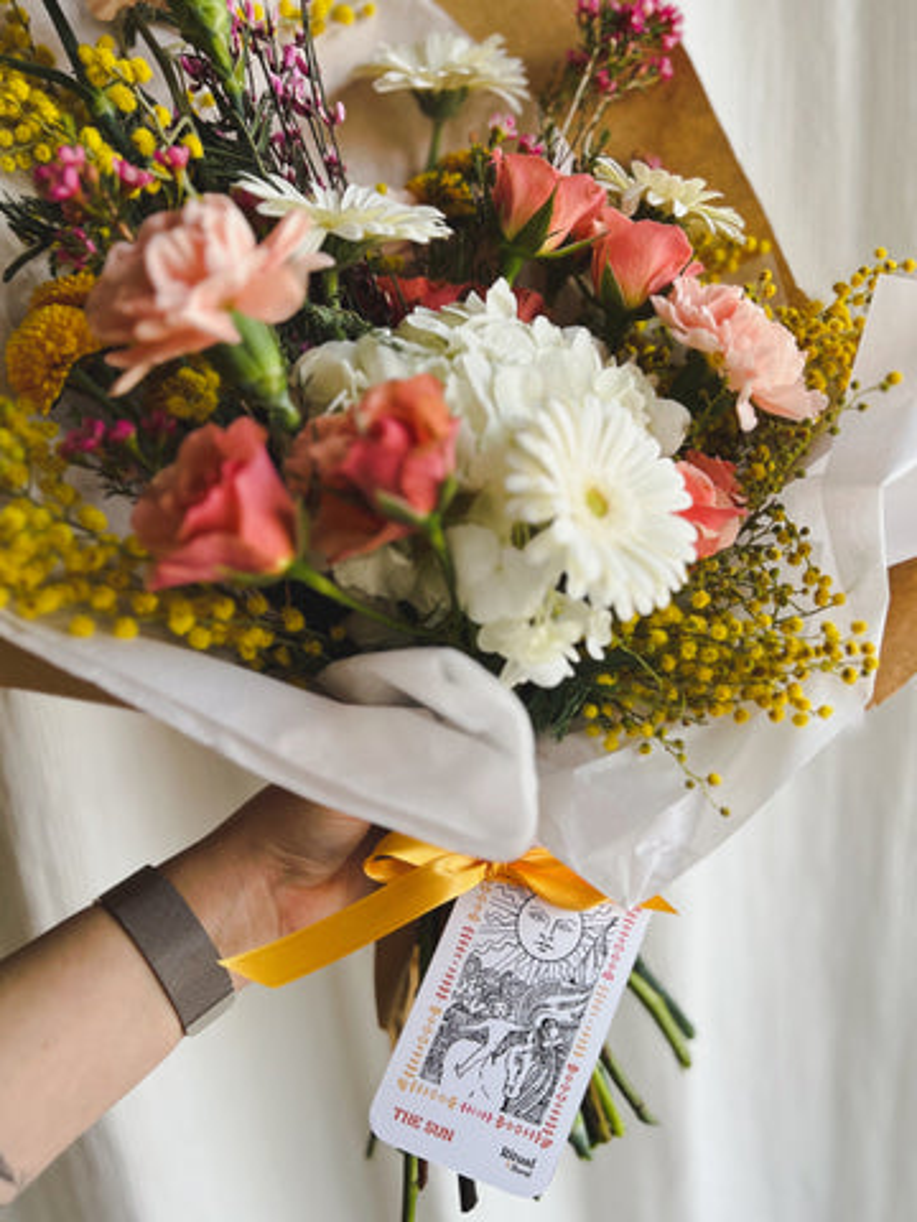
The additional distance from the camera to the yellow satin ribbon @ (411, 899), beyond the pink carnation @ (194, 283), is 17.7 centimeters.
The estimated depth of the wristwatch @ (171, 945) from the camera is 61.5 centimeters.
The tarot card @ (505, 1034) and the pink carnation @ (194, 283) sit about 30.8 centimeters from each other.
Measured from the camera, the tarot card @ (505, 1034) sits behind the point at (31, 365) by 8.6 centimeters.
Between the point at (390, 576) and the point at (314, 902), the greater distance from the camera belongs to the point at (314, 902).
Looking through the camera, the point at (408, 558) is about 50.5 centimeters away.
